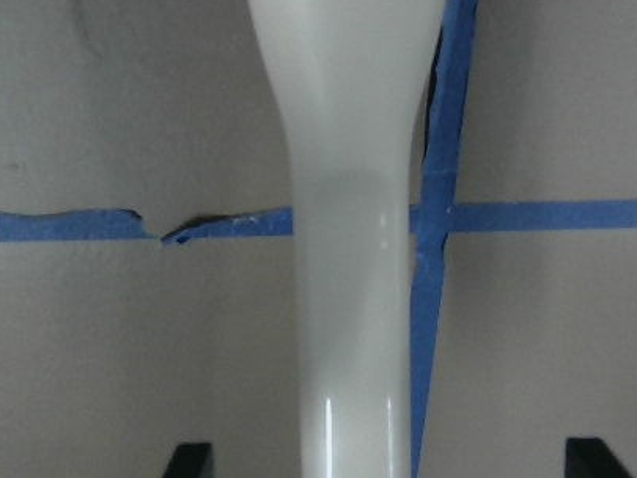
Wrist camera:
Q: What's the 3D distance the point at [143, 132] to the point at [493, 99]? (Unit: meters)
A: approx. 0.092 meters
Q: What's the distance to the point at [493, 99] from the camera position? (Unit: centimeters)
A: approx. 19.2 centimeters
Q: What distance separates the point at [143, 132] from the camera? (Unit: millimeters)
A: approx. 191 millimeters
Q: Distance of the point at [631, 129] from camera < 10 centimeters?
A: nope
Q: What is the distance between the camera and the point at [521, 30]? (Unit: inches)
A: approx. 7.2 inches
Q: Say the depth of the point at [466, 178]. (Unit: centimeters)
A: approx. 20.4 centimeters
